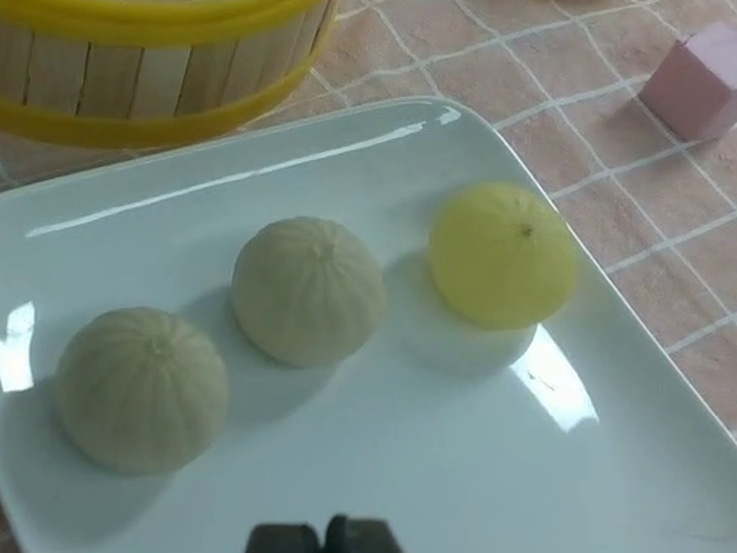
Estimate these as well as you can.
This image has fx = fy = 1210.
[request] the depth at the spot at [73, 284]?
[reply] 400 mm
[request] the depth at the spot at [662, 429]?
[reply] 442 mm
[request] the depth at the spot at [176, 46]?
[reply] 414 mm
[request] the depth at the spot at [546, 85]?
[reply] 560 mm
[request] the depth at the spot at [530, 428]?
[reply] 431 mm
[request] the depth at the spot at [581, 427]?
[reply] 438 mm
